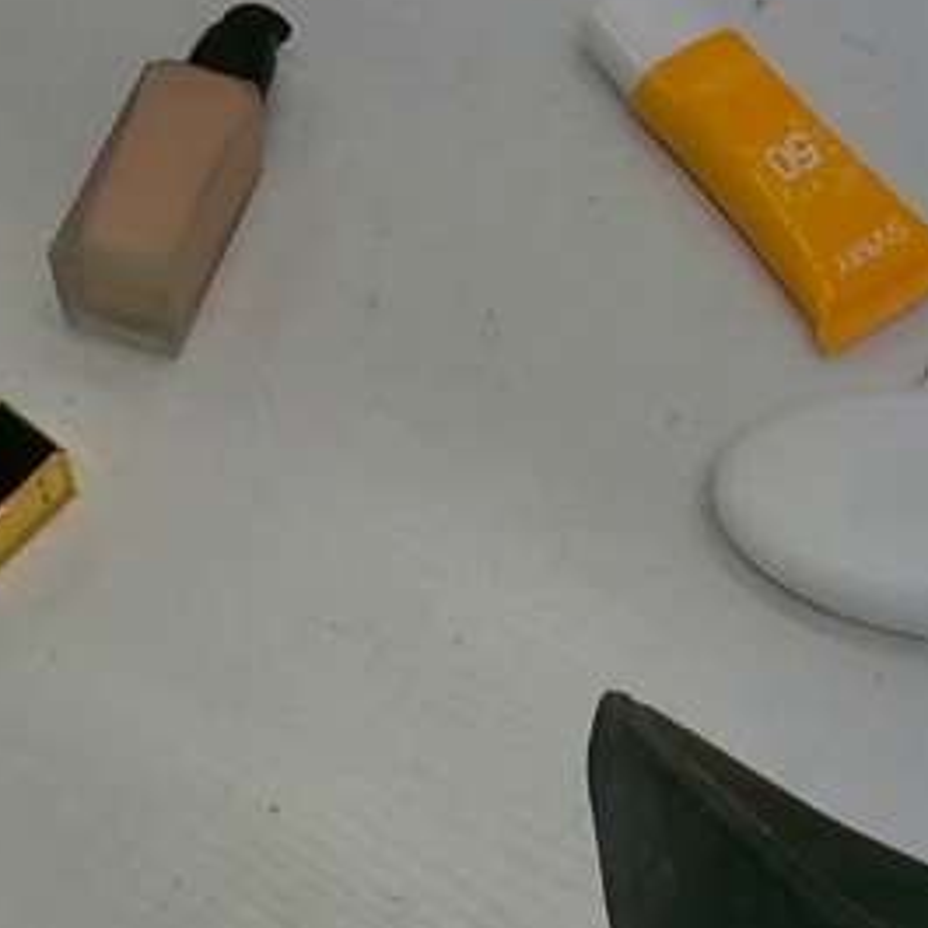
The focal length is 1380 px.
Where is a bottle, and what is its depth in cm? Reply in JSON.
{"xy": [134, 253], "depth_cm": 32.9}
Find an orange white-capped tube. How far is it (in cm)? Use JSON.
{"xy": [852, 253], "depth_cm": 34.5}
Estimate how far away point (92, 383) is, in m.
0.348
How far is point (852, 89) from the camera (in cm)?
38.3
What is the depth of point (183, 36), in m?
0.392
